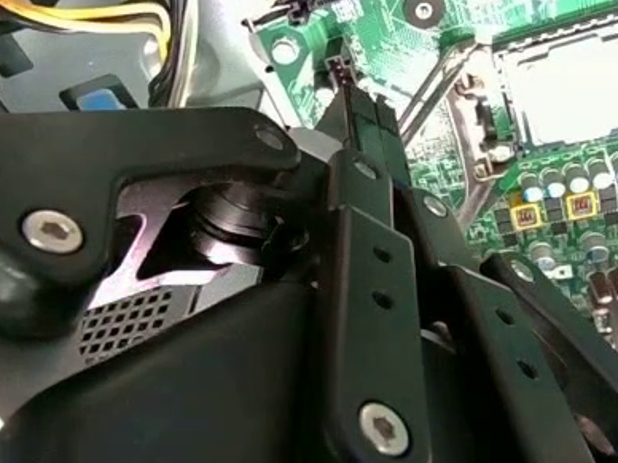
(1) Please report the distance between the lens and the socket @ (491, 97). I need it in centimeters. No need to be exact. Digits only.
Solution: 20
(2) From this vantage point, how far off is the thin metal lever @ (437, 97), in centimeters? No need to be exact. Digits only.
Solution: 20
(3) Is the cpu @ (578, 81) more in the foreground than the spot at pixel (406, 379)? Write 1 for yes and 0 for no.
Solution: 0
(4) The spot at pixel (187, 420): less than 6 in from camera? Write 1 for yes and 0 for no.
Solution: 1
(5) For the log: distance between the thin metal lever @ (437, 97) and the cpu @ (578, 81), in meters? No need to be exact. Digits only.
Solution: 0.04
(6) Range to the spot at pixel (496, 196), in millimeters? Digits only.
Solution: 227
